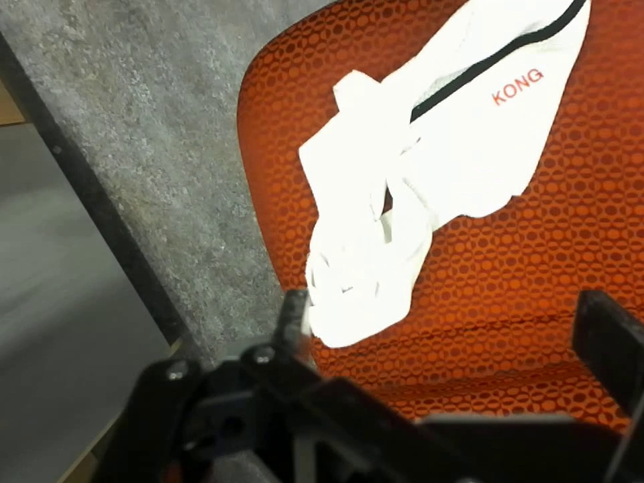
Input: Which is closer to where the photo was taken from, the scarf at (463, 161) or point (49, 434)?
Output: scarf at (463, 161)
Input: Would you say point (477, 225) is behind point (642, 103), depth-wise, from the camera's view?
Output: yes
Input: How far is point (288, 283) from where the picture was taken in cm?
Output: 65.5
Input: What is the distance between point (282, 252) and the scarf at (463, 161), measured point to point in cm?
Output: 25.1
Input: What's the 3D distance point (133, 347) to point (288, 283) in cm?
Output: 62.1
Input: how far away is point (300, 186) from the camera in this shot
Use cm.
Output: 60.5
